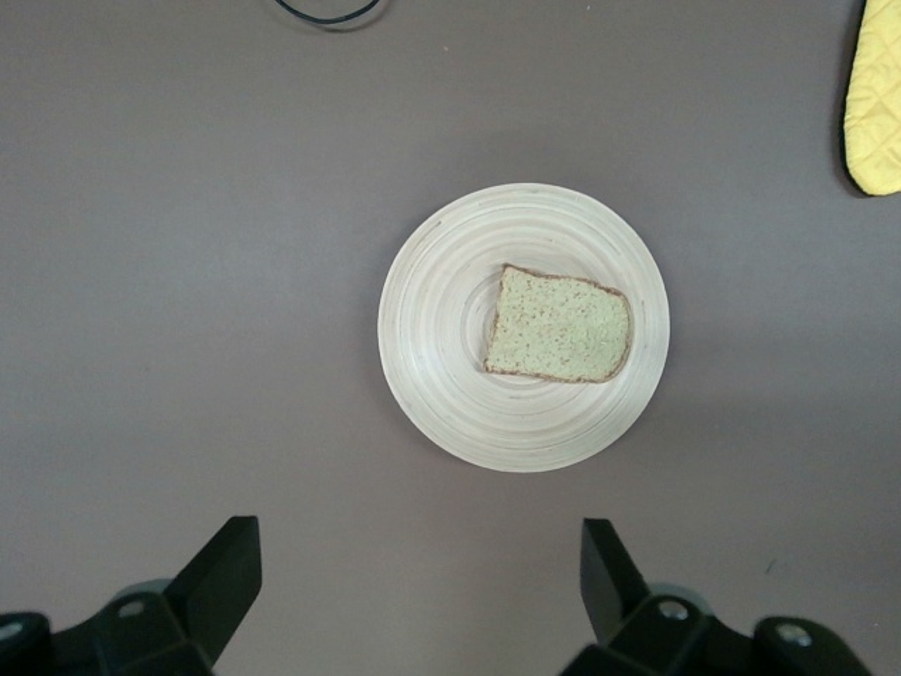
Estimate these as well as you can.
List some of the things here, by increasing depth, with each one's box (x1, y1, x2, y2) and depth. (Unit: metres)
- bread slice: [483, 263, 632, 383], 0.570 m
- white round plate: [379, 183, 669, 472], 0.588 m

